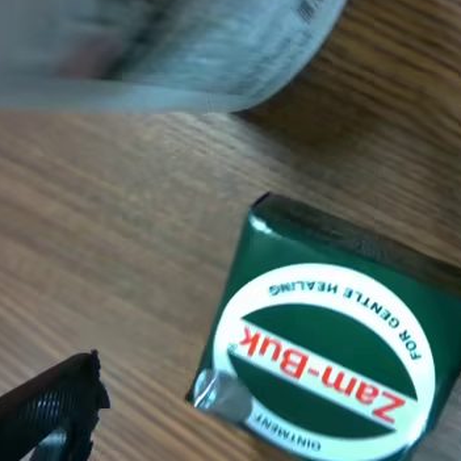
I need the distance from the fingertips to the green Zam box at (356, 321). I need it in cm. Roughly is fine. Answer in JSON. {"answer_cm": 2}
